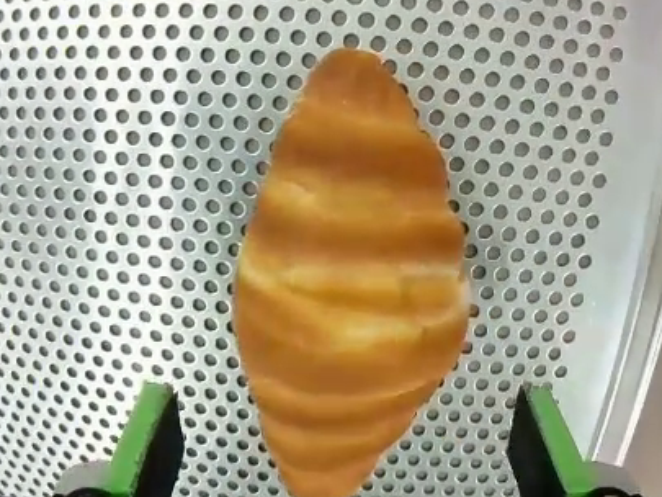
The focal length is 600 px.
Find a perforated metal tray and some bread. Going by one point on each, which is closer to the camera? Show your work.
Perforated metal tray: at (17, 156), depth ~ 19.0 cm
Bread: at (352, 304), depth ~ 14.9 cm
Compare the depths: 14.9 < 19.0
Answer: bread
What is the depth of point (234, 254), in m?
0.198
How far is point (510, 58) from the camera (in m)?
0.178
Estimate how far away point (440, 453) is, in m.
0.213
